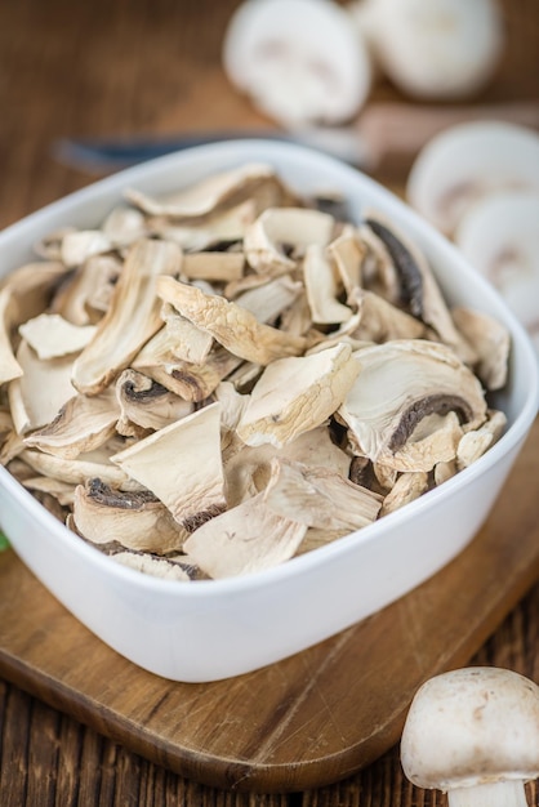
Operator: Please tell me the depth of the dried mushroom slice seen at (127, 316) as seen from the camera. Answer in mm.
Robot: 380 millimetres.
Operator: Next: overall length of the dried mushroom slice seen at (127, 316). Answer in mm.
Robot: 38 millimetres.
